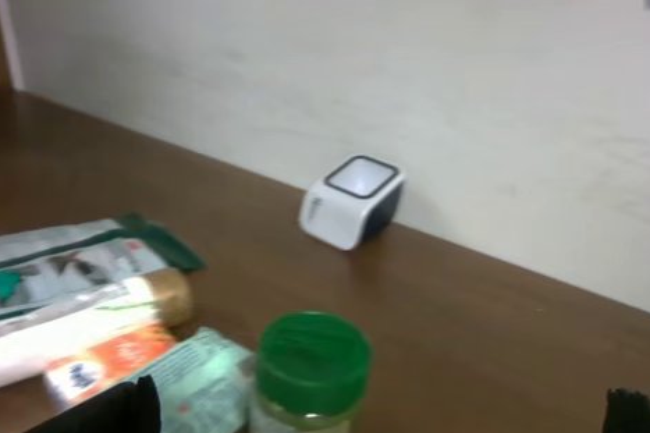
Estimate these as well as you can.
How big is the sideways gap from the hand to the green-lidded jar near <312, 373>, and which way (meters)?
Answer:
It comes to 0.033 m left.
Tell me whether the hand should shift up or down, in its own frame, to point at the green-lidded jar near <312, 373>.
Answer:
Shift down.
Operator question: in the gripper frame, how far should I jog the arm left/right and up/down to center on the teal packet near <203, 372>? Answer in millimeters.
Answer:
Go 110 mm left and 124 mm down.
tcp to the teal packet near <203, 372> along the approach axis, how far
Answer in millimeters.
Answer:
Looks like 158 mm.
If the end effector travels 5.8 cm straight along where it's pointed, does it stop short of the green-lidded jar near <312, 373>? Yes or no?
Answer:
yes
